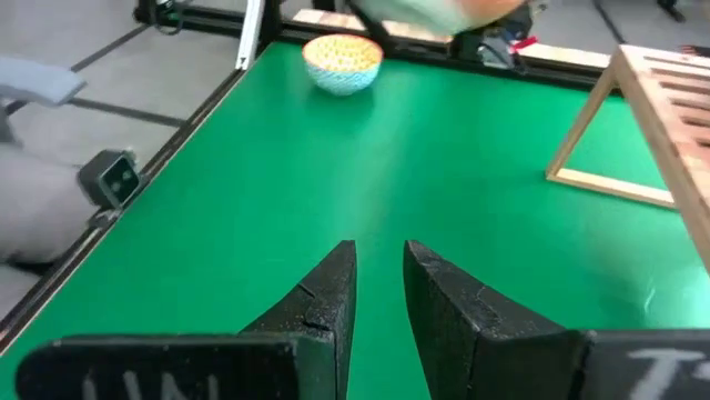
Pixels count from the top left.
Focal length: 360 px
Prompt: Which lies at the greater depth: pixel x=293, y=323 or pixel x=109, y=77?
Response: Pixel x=109, y=77.

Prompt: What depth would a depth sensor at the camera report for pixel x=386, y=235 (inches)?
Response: 15.2 inches.

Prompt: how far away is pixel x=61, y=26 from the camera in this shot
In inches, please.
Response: 103.4 inches.

